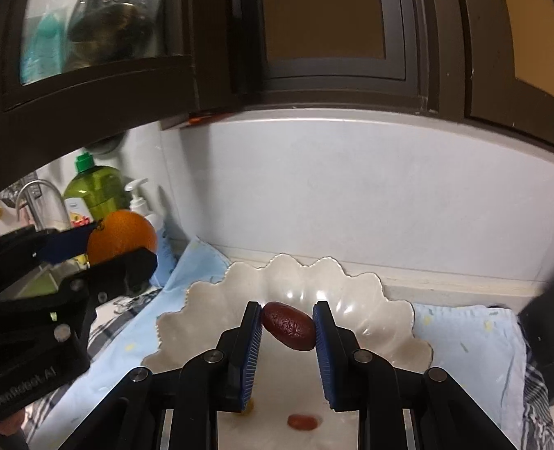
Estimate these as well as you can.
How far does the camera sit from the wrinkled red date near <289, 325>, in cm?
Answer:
10.5
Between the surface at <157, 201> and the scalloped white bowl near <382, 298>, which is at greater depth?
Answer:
surface at <157, 201>
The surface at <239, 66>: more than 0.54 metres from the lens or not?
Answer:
nope
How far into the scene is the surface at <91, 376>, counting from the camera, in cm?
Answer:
22.6
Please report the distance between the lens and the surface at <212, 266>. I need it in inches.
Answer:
14.9
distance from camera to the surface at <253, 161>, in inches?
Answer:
11.8
